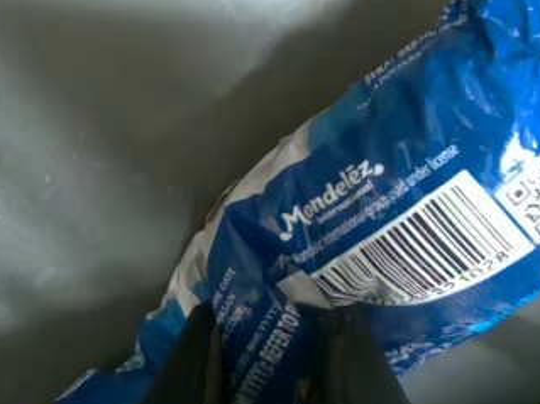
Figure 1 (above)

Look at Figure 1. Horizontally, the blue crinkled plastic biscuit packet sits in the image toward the right.
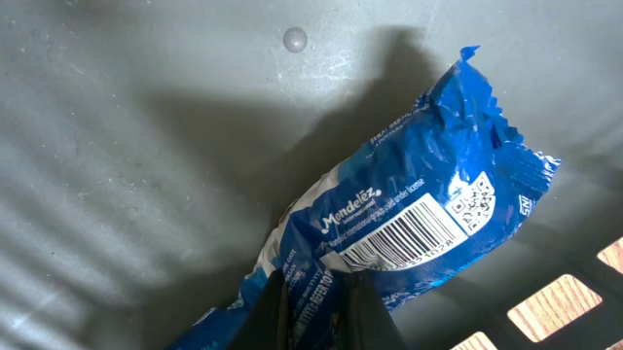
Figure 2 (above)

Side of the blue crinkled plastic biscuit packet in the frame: right.
